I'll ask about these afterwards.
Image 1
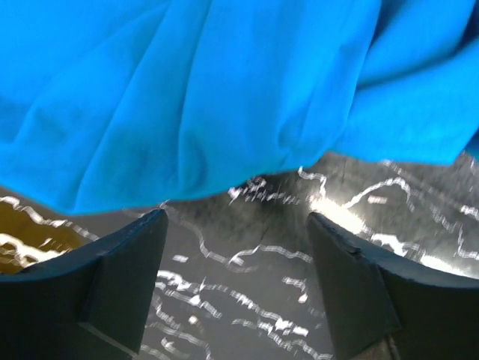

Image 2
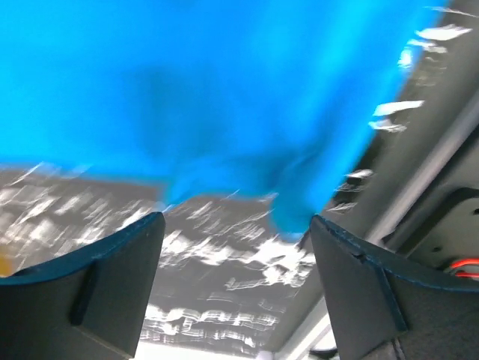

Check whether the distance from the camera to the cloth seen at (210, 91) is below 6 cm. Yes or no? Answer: no
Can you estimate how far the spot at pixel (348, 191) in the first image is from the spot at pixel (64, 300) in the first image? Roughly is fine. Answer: About 16 cm apart.
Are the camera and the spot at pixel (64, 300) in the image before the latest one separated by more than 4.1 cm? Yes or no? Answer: yes
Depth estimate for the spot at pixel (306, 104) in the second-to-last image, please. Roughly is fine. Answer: About 13 cm from the camera.
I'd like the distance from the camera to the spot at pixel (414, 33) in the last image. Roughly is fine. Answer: Roughly 13 cm.
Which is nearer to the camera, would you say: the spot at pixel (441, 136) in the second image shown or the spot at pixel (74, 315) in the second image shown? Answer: The closer one is the spot at pixel (74, 315) in the second image shown.
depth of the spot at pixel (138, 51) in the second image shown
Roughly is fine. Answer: The depth is 14 cm.
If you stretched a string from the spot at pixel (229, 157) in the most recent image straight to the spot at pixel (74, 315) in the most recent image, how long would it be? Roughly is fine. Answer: Best guess: 12 cm.
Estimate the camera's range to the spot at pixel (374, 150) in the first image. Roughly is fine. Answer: About 14 cm.
